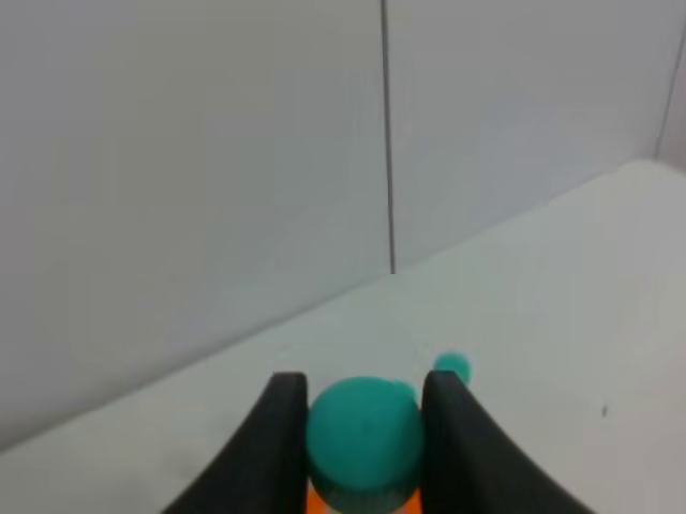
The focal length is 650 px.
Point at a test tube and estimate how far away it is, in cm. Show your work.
Pixel: (364, 434)
Edge pixels: (307, 445), (423, 445)
Size in pixels = 423 − 307 = 116 px
Physical size ≈ 1.8 cm
Distance = focal length × physical size ÷ size in pixels = 650 × 1.8 ÷ 116 = 10.1 cm
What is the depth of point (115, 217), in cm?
46.5
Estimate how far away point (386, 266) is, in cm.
64.4
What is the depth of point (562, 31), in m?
0.611
